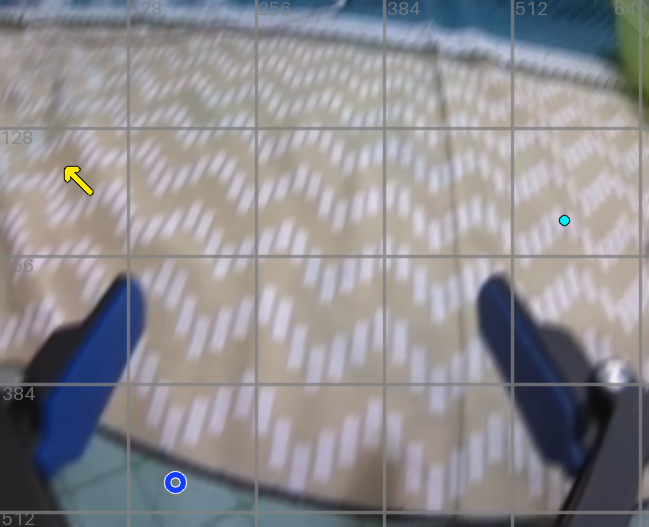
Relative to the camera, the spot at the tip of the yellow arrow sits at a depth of 203 millimetres.
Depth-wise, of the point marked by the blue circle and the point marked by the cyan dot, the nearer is the point marked by the blue circle.
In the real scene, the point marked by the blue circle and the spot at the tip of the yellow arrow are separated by 161 millimetres, point to point.
